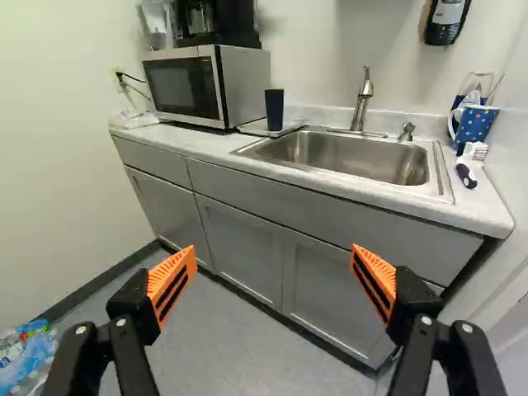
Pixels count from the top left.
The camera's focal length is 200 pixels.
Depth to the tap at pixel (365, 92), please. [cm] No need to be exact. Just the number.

62

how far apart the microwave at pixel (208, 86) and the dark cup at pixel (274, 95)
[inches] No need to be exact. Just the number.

11

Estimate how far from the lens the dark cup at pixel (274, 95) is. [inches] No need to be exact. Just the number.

33

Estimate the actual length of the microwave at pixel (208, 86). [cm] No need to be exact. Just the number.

60

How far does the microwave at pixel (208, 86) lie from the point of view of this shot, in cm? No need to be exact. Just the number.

79

